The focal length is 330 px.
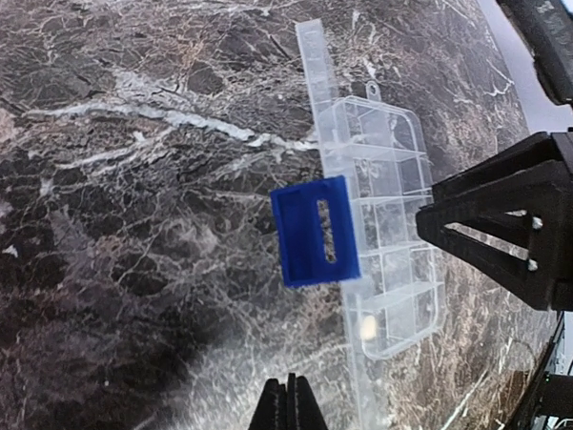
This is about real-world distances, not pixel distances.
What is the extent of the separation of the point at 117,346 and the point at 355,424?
5.03 inches

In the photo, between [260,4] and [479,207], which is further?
[260,4]

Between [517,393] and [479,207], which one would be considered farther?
[517,393]

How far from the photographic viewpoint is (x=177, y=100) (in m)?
0.122

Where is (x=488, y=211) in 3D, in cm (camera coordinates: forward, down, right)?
(12.6, -0.2, 8.9)

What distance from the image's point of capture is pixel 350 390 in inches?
5.90

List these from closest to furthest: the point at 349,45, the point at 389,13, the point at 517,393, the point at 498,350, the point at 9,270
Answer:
1. the point at 9,270
2. the point at 349,45
3. the point at 389,13
4. the point at 498,350
5. the point at 517,393

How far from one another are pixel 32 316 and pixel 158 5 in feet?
0.454

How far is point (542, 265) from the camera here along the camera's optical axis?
4.26 inches

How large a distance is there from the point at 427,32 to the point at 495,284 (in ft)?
0.787

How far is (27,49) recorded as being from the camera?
8.8cm

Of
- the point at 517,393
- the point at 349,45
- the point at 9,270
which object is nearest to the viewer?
the point at 9,270

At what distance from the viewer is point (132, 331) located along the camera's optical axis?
0.334 feet

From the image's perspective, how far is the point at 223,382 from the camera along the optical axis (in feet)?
0.382

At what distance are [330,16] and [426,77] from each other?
0.330 ft

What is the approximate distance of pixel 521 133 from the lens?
0.370 m

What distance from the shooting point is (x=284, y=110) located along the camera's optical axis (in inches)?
5.90

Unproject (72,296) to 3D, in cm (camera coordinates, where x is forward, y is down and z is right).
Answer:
(9.2, 2.7, -7.2)

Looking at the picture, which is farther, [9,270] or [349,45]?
[349,45]

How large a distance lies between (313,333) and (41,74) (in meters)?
0.158

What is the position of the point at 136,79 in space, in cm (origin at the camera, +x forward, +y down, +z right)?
(11.3, -5.4, -5.9)

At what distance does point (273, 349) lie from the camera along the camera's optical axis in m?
0.130

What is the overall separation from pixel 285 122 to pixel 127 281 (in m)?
0.098
